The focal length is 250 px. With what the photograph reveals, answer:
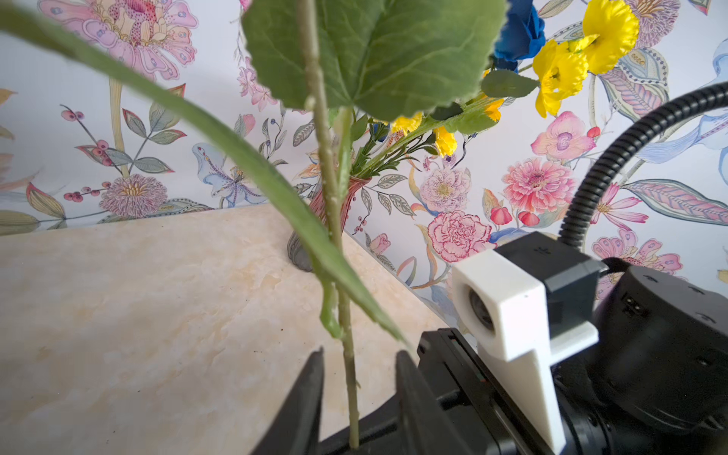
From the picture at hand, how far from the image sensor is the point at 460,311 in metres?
0.118

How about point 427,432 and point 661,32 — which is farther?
point 661,32

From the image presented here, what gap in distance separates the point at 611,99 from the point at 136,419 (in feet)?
2.630

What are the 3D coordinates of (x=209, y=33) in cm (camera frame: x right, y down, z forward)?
(-23.2, -27.0, 39.1)

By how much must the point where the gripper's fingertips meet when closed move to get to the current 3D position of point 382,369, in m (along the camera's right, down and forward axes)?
(0.036, 0.178, 0.325)

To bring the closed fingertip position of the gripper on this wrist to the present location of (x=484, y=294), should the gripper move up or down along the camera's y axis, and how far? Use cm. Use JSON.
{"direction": "up", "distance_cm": 2.5}

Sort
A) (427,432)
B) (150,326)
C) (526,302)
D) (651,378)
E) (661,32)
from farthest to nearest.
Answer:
(661,32) → (150,326) → (651,378) → (526,302) → (427,432)

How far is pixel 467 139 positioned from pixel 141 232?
66.4 cm

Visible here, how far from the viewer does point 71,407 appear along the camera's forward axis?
9.39 inches

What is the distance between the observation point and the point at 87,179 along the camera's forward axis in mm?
376

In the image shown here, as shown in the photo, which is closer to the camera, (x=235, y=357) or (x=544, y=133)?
(x=235, y=357)

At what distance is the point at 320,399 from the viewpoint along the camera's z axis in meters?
0.092

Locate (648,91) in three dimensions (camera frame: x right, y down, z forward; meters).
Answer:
(0.488, -0.206, 0.431)

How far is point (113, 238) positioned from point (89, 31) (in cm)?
25.8

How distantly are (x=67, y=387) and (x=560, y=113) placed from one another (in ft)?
2.621

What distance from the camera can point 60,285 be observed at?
0.310 m

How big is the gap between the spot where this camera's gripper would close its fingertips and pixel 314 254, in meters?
0.045

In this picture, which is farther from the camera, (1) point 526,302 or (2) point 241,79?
(2) point 241,79

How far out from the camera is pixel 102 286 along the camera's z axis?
0.330 meters

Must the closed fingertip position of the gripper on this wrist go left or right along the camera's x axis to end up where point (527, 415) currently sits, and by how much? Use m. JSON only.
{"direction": "right", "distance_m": 0.082}

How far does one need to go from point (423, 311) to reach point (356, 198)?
35.8 centimetres

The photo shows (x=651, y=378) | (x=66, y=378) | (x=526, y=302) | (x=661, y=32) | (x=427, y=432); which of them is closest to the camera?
(x=427, y=432)

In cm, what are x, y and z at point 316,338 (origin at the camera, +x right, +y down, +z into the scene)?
(-7.2, 17.6, 41.0)

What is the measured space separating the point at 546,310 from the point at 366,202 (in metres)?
0.678

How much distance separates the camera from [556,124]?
0.503 metres

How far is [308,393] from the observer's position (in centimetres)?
7.3

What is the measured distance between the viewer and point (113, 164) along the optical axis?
1.280 ft
